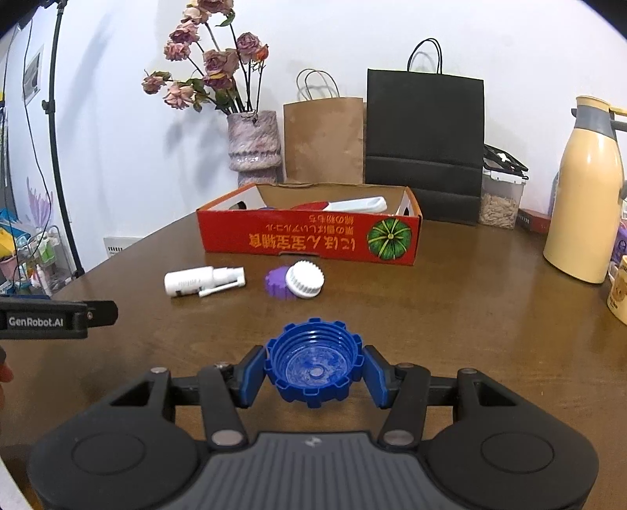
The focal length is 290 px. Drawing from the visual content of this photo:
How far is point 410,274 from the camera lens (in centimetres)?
36.1

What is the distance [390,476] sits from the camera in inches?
1.74

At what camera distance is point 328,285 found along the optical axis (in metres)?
0.342

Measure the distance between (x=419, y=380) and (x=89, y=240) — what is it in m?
1.643

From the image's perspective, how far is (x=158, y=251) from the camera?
0.462 meters

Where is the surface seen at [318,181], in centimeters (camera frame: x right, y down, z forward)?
(0.7, -24.2, 65.9)

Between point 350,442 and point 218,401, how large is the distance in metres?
0.038

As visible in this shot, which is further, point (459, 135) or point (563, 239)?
point (459, 135)

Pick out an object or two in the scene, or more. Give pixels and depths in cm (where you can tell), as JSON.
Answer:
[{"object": "blue ridged cap", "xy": [314, 363], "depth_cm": 14.2}, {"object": "cream thermos", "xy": [584, 196]}, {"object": "purple cap", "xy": [276, 283], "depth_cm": 31.7}, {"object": "white spray bottle", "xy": [204, 281], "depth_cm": 32.0}, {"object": "red cardboard box", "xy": [310, 239], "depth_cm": 39.6}, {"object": "clear jar", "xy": [502, 196]}]

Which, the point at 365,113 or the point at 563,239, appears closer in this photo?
the point at 563,239

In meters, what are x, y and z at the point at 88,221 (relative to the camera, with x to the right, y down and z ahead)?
(-1.132, -0.308, 1.105)

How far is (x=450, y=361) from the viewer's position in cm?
22.4

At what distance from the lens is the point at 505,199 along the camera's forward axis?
51.6cm

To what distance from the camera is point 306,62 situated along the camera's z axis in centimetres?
58.3

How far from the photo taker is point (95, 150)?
89.7 centimetres

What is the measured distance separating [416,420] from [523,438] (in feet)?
0.091

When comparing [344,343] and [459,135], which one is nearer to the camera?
[344,343]

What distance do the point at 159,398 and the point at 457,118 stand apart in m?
0.635
